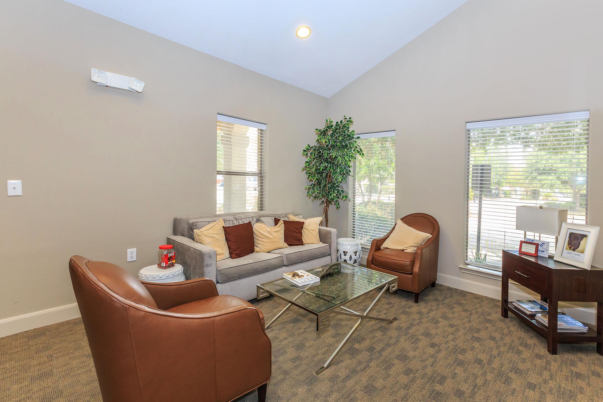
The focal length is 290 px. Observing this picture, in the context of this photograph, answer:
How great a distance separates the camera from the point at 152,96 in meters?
3.16

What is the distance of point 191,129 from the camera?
3.48 metres

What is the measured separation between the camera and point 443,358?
219cm

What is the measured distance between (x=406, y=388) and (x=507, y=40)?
12.5 ft

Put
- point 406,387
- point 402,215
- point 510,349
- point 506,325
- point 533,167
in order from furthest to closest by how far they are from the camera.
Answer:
point 402,215, point 533,167, point 506,325, point 510,349, point 406,387

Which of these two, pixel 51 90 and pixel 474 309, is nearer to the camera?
pixel 51 90

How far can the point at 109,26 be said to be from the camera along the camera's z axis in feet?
9.32

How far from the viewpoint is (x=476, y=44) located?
3539 mm

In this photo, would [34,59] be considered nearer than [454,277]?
Yes

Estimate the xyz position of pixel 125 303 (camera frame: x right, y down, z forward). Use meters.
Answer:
(-0.73, 0.42, 1.18)

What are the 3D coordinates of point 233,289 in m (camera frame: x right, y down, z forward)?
(-0.70, 0.91, 2.95)

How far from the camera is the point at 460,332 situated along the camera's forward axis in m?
2.60

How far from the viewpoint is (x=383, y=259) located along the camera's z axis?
349 centimetres

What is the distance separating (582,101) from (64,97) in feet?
16.5

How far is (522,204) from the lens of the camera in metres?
3.30

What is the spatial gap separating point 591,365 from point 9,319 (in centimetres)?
466

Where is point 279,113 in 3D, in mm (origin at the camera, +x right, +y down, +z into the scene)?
(-348, -1352, 4438)

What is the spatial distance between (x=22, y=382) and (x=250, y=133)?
3.34 metres

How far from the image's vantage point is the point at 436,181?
3.92m

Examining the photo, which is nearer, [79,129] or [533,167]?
[79,129]

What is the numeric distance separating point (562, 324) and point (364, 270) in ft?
5.40

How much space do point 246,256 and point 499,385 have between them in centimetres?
247

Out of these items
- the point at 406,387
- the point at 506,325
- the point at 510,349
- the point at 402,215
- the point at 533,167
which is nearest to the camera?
the point at 406,387
